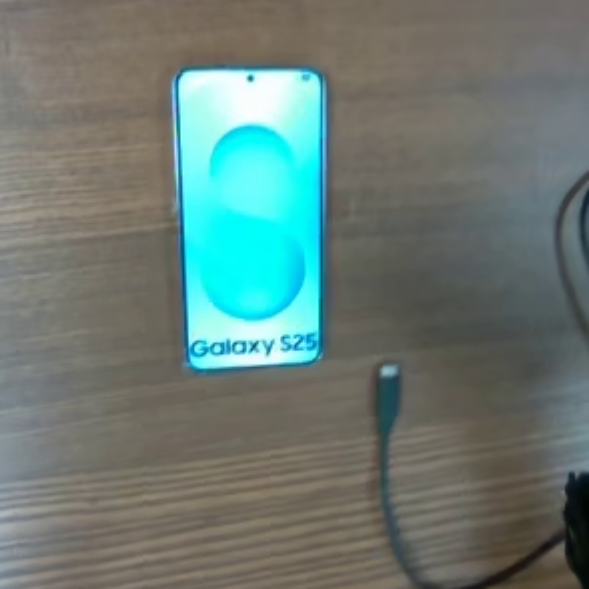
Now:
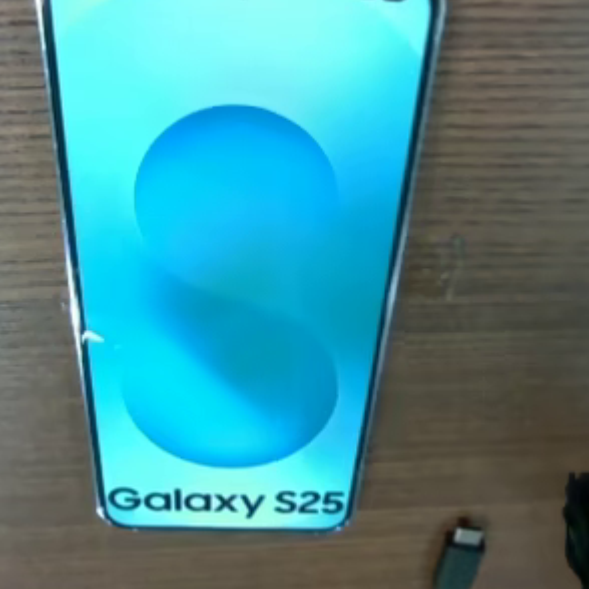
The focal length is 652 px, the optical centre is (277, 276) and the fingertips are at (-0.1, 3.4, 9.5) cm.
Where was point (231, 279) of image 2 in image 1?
[252, 206]
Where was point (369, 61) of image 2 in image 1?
[300, 105]
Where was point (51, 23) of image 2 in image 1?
[177, 97]
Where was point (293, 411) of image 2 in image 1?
[284, 280]
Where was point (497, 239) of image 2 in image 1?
[367, 186]
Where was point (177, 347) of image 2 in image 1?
[227, 245]
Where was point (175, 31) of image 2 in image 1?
[225, 96]
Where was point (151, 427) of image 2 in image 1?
[214, 296]
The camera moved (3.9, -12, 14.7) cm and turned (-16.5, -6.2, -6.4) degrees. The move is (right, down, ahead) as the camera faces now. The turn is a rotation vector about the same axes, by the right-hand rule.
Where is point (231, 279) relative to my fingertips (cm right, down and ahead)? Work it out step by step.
Match in image 1: (252, 206)
Lens distortion: small
Without the rotation = (252, 206) rotated by (16.5, 6.2, 6.4) degrees = (344, 6)
Shift in y = 6 - 279 = -273 px
Pixels from centre = 6 - 276 = -270 px
Depth = (focal length * move down - pixels from centre * move ahead) / shift = (652 * (-12) - (-270) * 14.7) / (-273) = (-7824 - (-3969)) / (-273) = -3855 / (-273) = 14.1 cm
Right of the camera = (x - centre x) * depth / focal length = (231 - 277) * 14.1 / 652 = -1.0 cm
Down from the camera = (y - centre y) * depth / focal length = (279 - 276) * 14.1 / 652 = 0.1 cm
From the fingertips = (right, down, depth) - fingertips = (-1.0, 0.1, 14.1) - (-0.1, 3.4, 9.5) = (-0.9, -3.3, 4.6) cm
Between the fingers? no
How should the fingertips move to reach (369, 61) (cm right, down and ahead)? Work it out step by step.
Match in image 1: (300, 105)
Lens distortion: small
Without the rotation = (300, 105) rotated by (16.5, 6.2, 6.4) degrees = (413, -114)
Shift in y = -114 - 61 = -175 px
Pixels from centre = -114 - 276 = -390 px
Depth = (focal length * move down - pixels from centre * move ahead) / shift = (652 * (-12) - (-390) * 14.7) / (-175) = (-7824 - (-5733)) / (-175) = -2091 / (-175) = 11.9 cm
Right of the camera = (x - centre x) * depth / focal length = (369 - 277) * 11.9 / 652 = 1.7 cm
Down from the camera = (y - centre y) * depth / focal length = (61 - 276) * 11.9 / 652 = -3.9 cm
From the fingertips = (right, down, depth) - fingertips = (1.7, -3.9, 11.9) - (-0.1, 3.4, 9.5) = (1.8, -7.3, 2.4) cm
Between the fingers? no
